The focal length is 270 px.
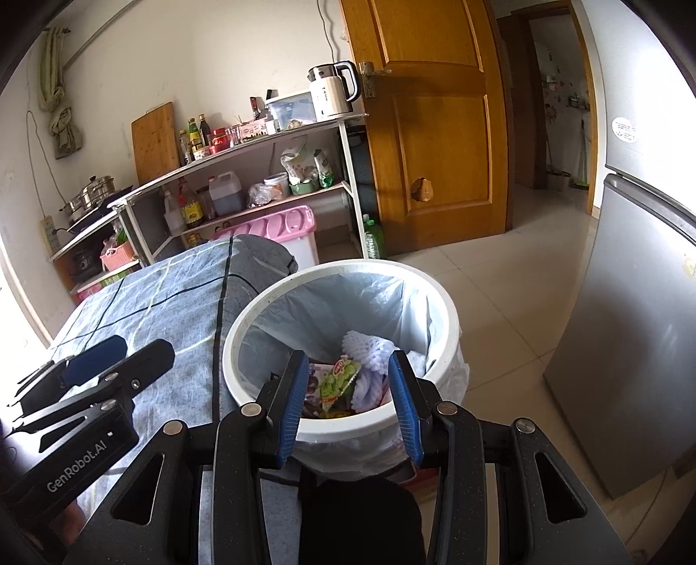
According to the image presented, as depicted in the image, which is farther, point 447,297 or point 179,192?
point 179,192

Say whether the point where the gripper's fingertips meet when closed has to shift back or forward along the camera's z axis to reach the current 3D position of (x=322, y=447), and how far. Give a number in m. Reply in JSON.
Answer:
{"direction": "forward", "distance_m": 0.070}

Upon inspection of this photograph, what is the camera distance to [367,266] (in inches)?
13.67

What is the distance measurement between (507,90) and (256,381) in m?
1.64

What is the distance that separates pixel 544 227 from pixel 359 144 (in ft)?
4.26

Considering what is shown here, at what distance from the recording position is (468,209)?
127.2cm

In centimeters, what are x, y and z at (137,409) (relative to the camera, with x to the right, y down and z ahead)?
(-21.9, 12.3, 19.6)

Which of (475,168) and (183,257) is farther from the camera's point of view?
(475,168)

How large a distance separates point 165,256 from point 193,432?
1435mm

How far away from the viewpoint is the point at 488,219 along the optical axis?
1.31 metres

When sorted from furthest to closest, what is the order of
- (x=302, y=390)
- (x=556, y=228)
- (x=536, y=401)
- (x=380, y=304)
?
(x=556, y=228) → (x=536, y=401) → (x=380, y=304) → (x=302, y=390)

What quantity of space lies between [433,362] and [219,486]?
21.7 cm

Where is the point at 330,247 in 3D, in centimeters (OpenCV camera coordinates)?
(-9.3, -25.8, 153.4)

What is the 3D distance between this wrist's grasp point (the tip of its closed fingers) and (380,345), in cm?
15.0

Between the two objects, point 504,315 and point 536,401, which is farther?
point 504,315

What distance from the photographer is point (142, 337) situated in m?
0.30

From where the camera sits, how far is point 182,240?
4.321 ft

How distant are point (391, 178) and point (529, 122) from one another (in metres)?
1.99

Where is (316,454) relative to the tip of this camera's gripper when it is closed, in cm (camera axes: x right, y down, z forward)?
(-2.9, 11.0, 8.0)

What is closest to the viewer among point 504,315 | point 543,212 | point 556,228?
point 504,315

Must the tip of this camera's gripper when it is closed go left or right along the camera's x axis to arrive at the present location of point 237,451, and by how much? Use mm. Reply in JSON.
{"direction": "left", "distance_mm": 29}

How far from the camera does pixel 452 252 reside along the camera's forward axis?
1294mm

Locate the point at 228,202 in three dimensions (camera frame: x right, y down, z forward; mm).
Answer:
(-604, -457, 1219)

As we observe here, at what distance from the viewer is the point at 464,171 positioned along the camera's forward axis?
1.16 meters

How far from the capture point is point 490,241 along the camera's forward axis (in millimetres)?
1336

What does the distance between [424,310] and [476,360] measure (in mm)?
597

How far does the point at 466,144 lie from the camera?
107.7 cm
